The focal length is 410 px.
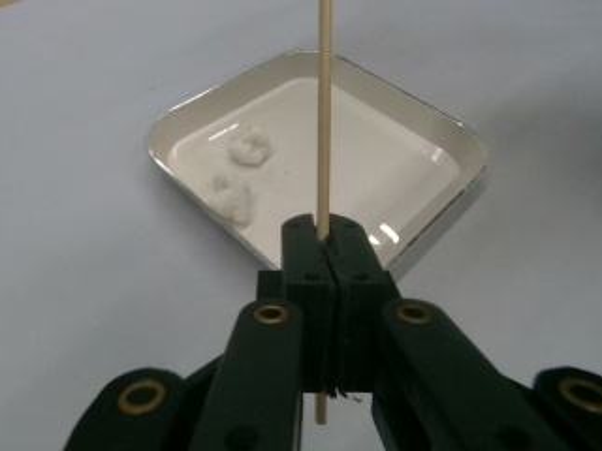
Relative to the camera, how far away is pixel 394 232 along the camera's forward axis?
0.703 ft

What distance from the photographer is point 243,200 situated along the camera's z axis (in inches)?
7.89

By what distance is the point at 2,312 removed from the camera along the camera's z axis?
0.554 feet

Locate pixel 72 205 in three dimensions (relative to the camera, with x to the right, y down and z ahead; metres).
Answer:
(-0.120, -0.010, 0.207)

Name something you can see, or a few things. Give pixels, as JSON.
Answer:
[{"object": "skewer", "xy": [326, 113]}]

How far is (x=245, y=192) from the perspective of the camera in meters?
0.204

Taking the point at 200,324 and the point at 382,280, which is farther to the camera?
the point at 200,324

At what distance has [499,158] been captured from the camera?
25.9 cm

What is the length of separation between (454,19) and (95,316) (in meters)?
0.372

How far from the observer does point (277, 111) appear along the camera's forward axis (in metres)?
0.264

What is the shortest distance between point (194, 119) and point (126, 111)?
0.166 feet

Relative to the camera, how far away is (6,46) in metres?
0.289

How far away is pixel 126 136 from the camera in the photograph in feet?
0.792

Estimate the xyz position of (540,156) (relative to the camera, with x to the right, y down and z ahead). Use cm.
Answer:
(15.0, -4.3, 26.3)

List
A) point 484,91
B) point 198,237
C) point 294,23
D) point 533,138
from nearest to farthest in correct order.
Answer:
point 198,237
point 533,138
point 484,91
point 294,23

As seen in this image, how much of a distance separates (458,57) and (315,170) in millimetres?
180

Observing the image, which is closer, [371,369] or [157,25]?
[371,369]

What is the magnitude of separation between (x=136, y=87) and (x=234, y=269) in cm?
16.1
